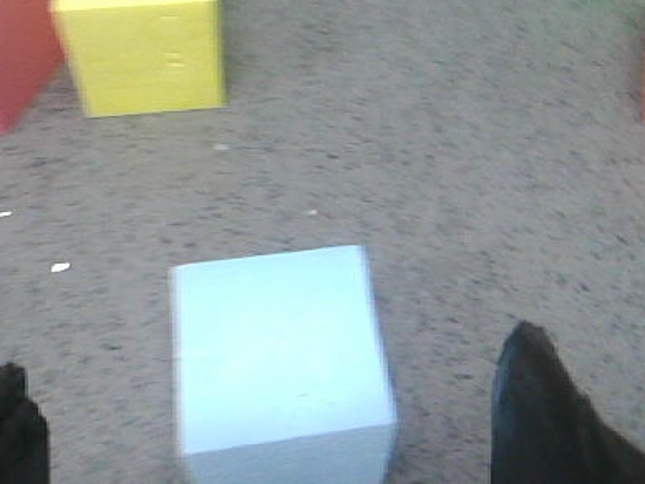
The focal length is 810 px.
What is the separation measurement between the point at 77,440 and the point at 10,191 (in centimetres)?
11.7

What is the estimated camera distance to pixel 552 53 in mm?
382

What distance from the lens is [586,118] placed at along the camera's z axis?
0.361 metres

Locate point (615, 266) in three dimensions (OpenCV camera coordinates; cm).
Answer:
(11.2, 0.9, 31.9)

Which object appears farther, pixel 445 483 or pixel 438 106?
pixel 438 106

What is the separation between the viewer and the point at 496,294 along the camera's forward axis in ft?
1.023

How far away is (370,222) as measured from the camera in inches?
12.97

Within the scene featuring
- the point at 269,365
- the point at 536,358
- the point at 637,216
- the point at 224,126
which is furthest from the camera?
the point at 224,126

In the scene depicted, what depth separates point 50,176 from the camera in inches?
13.49

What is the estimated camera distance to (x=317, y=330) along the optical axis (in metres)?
0.238

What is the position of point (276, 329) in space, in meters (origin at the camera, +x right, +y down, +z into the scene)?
(-0.014, 0.026, 0.238)

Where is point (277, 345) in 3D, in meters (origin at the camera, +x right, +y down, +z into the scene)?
(-0.013, 0.030, 0.235)

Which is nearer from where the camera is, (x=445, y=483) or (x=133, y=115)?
(x=445, y=483)

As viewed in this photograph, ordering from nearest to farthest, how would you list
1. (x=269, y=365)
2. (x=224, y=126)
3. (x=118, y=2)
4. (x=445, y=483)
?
(x=269, y=365)
(x=445, y=483)
(x=118, y=2)
(x=224, y=126)

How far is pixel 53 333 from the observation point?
30.1cm

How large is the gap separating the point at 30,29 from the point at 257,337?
7.65 inches

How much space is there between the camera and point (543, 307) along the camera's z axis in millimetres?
309

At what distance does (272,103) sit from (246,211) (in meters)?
0.061

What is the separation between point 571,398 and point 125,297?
9.33 inches

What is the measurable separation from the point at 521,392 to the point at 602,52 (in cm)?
31.3

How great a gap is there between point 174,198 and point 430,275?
0.110 m

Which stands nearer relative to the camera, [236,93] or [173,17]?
[173,17]

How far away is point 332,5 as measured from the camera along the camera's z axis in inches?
15.82
